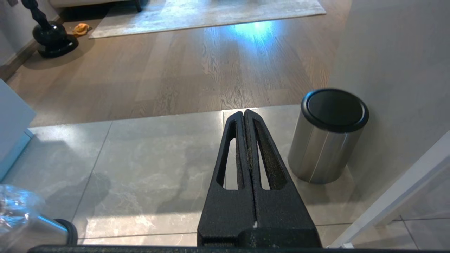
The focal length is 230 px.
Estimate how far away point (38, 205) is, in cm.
64.7
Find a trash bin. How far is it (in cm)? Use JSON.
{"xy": [333, 118], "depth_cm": 68.9}
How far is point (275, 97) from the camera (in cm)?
118.9
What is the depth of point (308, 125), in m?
0.708
